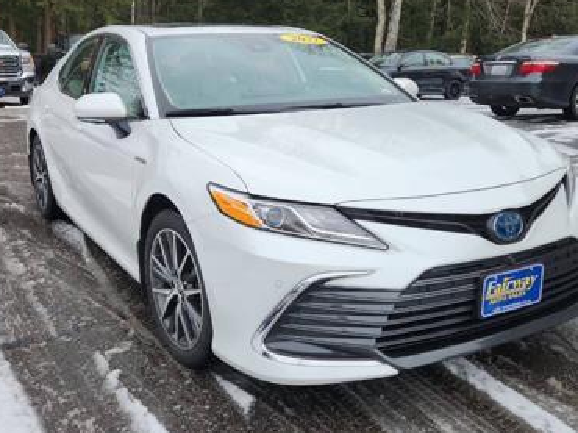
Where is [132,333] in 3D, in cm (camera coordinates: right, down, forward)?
(-75, 56, 318)

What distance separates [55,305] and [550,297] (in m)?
2.45

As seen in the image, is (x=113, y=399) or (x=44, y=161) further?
(x=44, y=161)

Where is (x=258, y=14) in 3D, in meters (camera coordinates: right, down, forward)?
(-1.37, -9.09, 28.99)

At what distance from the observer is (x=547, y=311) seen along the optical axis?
2.56 m

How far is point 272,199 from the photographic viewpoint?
231cm

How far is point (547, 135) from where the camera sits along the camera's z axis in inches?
375

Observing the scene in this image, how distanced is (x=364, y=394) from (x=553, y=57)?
32.4ft

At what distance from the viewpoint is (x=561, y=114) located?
41.7ft

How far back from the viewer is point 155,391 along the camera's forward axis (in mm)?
2679

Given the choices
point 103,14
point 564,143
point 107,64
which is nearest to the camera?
point 107,64

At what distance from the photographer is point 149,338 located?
313 cm

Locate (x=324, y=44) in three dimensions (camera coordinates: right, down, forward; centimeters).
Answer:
(23, -113, 424)

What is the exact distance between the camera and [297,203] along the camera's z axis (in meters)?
2.30

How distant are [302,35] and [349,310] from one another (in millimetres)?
2465

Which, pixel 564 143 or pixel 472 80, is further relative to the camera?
pixel 472 80

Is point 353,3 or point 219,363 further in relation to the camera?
point 353,3

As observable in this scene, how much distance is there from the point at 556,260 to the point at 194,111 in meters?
1.76

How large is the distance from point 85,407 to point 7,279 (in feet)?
5.31

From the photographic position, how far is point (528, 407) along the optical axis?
253 cm

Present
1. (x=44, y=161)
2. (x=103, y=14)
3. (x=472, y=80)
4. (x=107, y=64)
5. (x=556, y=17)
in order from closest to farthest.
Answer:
(x=107, y=64) → (x=44, y=161) → (x=472, y=80) → (x=103, y=14) → (x=556, y=17)

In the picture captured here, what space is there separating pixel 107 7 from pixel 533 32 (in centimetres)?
2173

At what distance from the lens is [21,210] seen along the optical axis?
214 inches
